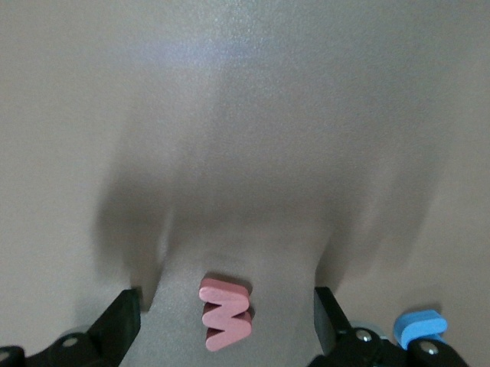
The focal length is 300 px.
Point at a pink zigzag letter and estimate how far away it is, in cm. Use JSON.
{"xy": [228, 301], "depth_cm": 14.2}
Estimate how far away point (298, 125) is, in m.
0.136
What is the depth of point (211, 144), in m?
0.136
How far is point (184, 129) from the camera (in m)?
0.135
